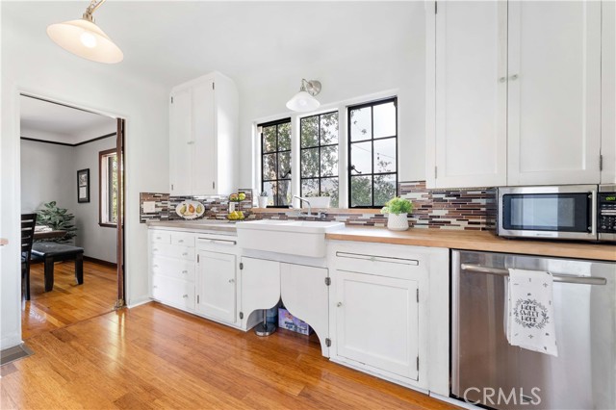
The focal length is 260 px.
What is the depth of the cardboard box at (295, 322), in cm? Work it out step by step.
Opposite edges: (278, 309), (311, 332)
Actual size ≈ 37.2 cm
Apparent size = √((311 - 278)² + (332 - 309)²) = 40 px
Distance from the camera = focal length × actual size / apparent size = 260 × 37.2 / 40 = 241.8 cm
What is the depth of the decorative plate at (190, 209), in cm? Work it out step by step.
Opposite edges: (175, 209), (205, 209)
Actual size ≈ 39.0 cm
Apparent size = 205 - 175 = 30 px
Distance from the camera = focal length × actual size / apparent size = 260 × 39.0 / 30 = 338.0 cm
